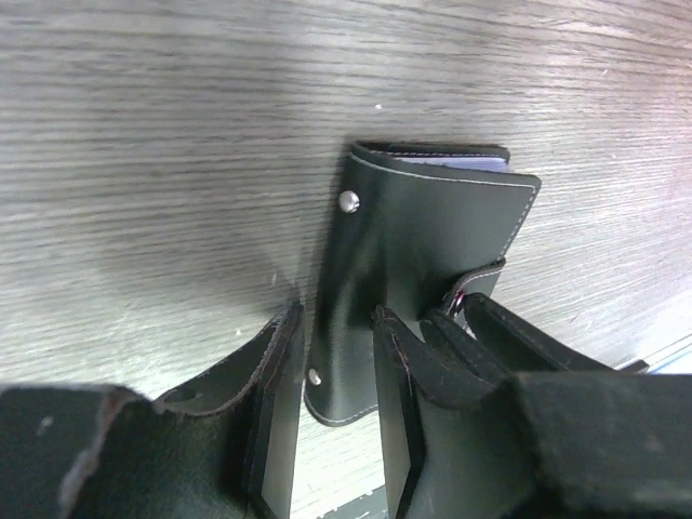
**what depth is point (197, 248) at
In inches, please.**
4.7 in, roughly.

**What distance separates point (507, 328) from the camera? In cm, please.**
It's roughly 14.1 cm from the lens.

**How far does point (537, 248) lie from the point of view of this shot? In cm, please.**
I'd estimate 21.6 cm.

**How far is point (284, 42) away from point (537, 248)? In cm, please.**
It's about 16.7 cm.

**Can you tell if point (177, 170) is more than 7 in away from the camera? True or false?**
False.

